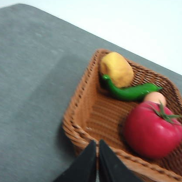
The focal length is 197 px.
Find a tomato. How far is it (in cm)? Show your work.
Position in the image: (153, 129)
Endpoints: (135, 150), (163, 118)
Span in pixels = sqrt((163 - 135)^2 + (150 - 118)^2) = 43 px
True span: about 5.8 cm
Distance from the camera = focal length * true span / span in pixels = 197 * 5.8 / 43 = 26.6 cm
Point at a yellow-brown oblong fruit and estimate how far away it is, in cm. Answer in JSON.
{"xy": [116, 69], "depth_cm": 35.7}
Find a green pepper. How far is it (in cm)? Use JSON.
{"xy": [131, 91], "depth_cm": 39.3}
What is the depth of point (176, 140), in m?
0.256
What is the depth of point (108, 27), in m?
0.695
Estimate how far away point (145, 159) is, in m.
0.293
